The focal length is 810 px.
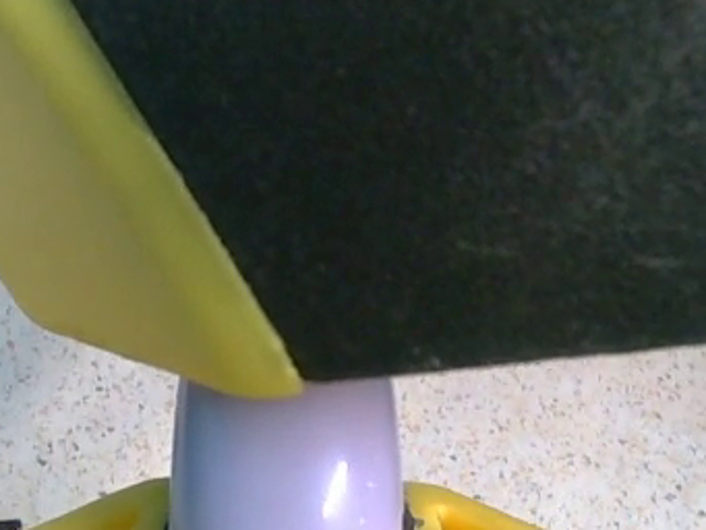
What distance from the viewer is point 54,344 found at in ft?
1.289

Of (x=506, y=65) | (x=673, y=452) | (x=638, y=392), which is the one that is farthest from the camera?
(x=638, y=392)

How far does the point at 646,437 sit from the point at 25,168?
1.452 ft

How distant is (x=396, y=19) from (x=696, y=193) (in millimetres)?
16

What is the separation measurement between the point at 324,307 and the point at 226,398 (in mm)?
25

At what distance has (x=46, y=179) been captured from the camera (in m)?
0.050

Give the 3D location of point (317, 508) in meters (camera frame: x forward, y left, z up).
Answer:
(0.062, 0.003, -0.019)

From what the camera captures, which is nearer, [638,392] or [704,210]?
[704,210]

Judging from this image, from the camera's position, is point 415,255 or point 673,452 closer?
point 415,255

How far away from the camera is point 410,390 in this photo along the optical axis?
0.430 m

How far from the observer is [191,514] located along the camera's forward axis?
6.4 centimetres

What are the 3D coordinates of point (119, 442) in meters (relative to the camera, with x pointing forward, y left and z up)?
(0.358, 0.106, -0.080)

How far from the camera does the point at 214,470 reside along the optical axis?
2.52 inches

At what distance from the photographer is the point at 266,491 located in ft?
0.204

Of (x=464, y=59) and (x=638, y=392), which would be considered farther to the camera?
(x=638, y=392)

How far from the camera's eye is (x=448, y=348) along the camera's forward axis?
44 millimetres

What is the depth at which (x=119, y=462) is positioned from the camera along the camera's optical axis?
34.9 centimetres

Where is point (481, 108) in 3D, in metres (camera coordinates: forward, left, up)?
(0.038, -0.006, 0.007)

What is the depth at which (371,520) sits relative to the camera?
0.064 meters

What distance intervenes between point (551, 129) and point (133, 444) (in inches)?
13.79

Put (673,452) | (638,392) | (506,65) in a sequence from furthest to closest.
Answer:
1. (638,392)
2. (673,452)
3. (506,65)

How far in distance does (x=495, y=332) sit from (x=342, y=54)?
16 mm
